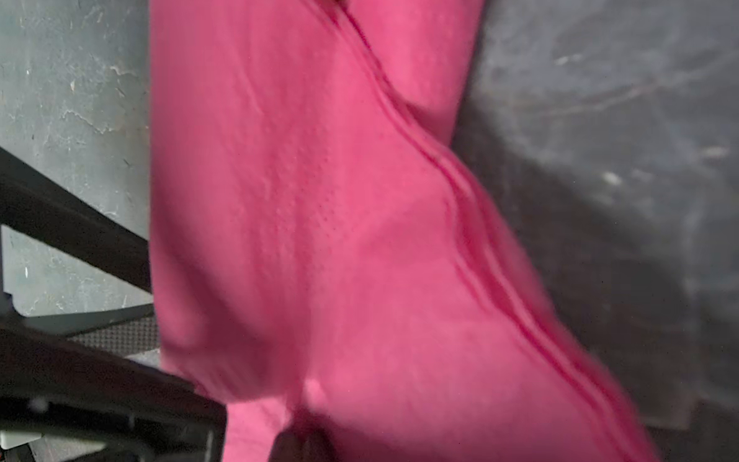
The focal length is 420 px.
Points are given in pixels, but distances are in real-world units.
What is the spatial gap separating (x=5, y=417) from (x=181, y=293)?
0.037 metres

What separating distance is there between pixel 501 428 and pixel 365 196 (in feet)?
0.127

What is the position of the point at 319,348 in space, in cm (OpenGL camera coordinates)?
(-1.1, -2.2, -8.4)

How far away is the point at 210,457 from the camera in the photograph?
0.248 ft

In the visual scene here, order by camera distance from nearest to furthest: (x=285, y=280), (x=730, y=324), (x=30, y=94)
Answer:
(x=730, y=324)
(x=285, y=280)
(x=30, y=94)

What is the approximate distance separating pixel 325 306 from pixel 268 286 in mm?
13

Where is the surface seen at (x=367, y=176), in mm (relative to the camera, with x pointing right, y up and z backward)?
(-1, 9, -70)

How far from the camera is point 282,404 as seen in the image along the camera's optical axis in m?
0.091

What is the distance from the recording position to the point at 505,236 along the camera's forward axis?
0.214ft

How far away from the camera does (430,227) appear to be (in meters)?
0.066

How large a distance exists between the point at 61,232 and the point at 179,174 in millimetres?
43

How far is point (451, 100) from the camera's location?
0.215ft

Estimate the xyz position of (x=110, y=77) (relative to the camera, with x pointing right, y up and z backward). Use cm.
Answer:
(-9.9, 5.5, -14.5)

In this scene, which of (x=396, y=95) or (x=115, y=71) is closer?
(x=396, y=95)

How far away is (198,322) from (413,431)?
0.159ft

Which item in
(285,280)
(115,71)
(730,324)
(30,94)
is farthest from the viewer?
(30,94)

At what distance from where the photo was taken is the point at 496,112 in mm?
66

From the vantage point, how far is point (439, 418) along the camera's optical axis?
70 millimetres

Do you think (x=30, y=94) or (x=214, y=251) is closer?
(x=214, y=251)

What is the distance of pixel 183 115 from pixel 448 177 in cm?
5.1

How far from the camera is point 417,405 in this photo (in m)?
0.072

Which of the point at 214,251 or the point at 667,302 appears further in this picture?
the point at 214,251

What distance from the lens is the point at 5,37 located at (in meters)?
0.231
